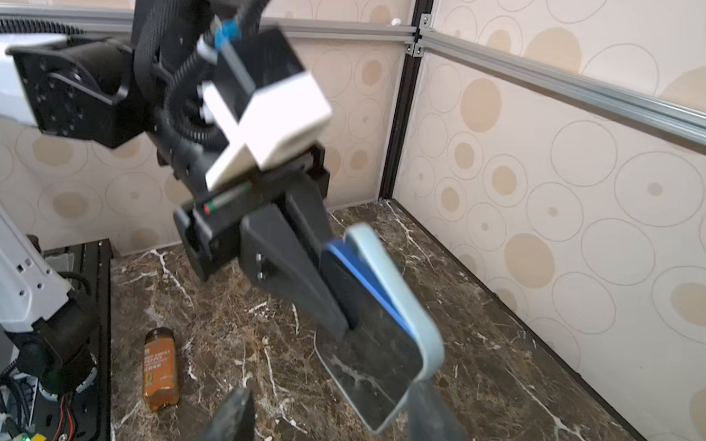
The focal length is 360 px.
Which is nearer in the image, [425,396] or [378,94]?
[425,396]

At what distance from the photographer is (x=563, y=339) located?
0.717 metres

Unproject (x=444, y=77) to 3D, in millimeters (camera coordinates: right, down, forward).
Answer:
(214, -318, 834)

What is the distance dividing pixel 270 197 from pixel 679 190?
0.597 meters

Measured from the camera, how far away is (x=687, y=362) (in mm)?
560

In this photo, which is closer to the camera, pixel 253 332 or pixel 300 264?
pixel 300 264

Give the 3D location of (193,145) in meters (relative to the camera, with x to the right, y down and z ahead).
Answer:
(-0.106, -0.047, 0.226)

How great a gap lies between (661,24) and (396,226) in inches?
23.71

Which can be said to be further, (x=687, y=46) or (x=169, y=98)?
(x=687, y=46)

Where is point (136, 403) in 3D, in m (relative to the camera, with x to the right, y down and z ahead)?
(-0.312, 0.244, 0.504)

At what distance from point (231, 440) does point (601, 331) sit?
747mm

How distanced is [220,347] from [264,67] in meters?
0.557

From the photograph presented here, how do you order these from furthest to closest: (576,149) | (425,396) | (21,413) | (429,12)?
(429,12) → (576,149) → (21,413) → (425,396)

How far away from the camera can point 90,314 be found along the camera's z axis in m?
0.458

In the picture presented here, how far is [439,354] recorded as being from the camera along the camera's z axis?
0.502 feet

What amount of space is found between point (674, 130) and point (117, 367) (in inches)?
33.37

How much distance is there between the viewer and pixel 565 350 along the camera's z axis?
0.715 metres

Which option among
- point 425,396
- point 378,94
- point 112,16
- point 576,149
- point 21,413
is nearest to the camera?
point 425,396

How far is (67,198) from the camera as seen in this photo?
656mm

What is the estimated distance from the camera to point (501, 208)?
0.778 metres

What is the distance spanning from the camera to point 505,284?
0.805 metres

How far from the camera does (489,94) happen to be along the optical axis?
2.451ft

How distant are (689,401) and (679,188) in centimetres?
29.5
